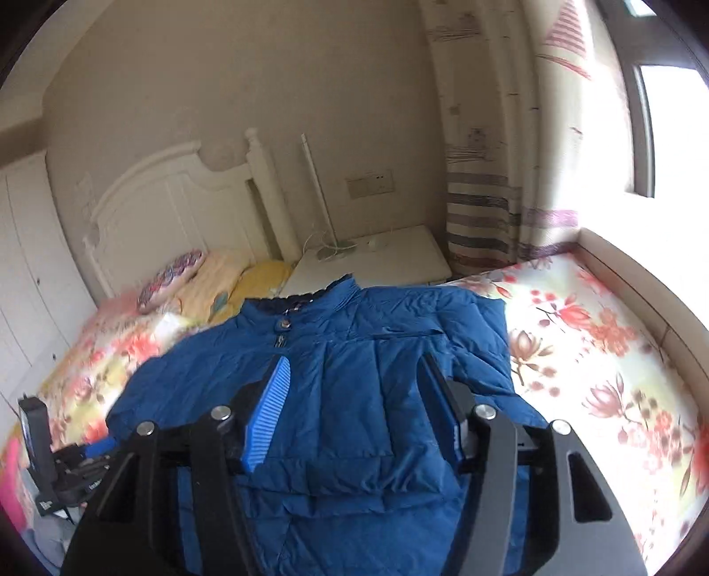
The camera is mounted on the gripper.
Find out if the white nightstand near (381, 262) is farther than 50 inches from the camera
(yes/no) Answer: no
How far is the blue quilted puffer jacket near (355, 355) from me, looking through this camera? Use a full sentence. Answer: From the viewpoint of this photo, the blue quilted puffer jacket near (355, 355) is 8.9 inches away.
what is the distance from camera to pixel (249, 372) minus the distance to pixel (459, 353)
Use a full sentence. Answer: Pixel (249, 372) is more remote from the camera than pixel (459, 353) by 1.3 inches.
More than 25 inches between the camera and pixel (274, 216)? (yes/no) Answer: yes
Verify: pixel (175, 118) has smaller depth from the camera than pixel (558, 223). (yes/no) Answer: no
